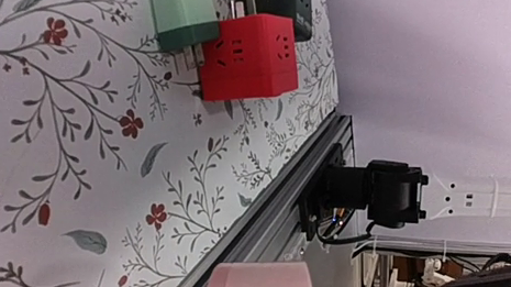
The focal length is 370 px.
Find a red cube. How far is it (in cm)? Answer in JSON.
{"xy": [252, 62], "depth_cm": 25.5}
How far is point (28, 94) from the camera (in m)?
0.152
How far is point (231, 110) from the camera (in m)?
0.322
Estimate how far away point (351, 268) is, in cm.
77.3
